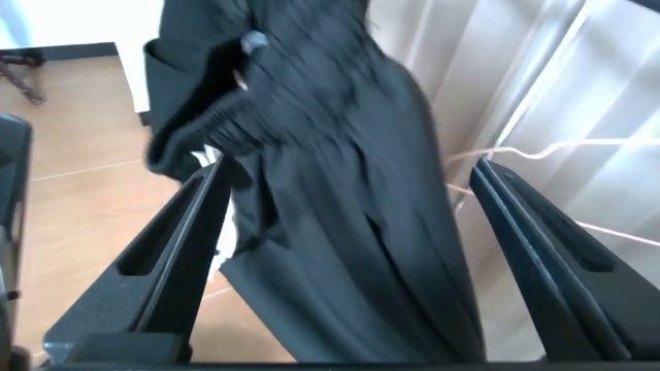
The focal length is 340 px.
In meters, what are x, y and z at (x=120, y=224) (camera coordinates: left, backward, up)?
(0.850, -1.343, -0.164)

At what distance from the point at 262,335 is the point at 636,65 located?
3.971 ft

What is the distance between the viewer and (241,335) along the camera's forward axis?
1.161 metres

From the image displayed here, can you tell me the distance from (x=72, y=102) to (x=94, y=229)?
0.884m

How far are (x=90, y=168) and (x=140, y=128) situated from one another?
1.075ft

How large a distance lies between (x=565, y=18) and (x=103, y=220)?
1.588 metres

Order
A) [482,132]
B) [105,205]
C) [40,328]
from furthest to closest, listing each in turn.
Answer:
1. [105,205]
2. [40,328]
3. [482,132]

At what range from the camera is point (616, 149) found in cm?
53.5

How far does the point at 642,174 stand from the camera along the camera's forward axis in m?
0.514

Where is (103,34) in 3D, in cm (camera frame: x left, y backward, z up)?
(137.6, -200.8, 91.7)

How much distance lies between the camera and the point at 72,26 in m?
1.909

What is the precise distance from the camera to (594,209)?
59.6 cm

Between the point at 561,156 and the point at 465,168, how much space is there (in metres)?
0.242

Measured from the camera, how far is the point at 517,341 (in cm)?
88.2

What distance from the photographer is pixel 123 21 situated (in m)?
1.379

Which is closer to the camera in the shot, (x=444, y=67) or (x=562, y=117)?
(x=562, y=117)

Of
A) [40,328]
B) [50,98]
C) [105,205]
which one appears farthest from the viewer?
[50,98]

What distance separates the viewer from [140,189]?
1.467 meters

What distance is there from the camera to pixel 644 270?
55.2 centimetres

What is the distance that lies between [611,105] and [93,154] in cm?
187.1

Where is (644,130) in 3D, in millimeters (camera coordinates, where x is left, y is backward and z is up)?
(-478, -495, 81)

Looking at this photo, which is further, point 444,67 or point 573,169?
point 444,67

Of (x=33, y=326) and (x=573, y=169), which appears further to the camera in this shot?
(x=33, y=326)
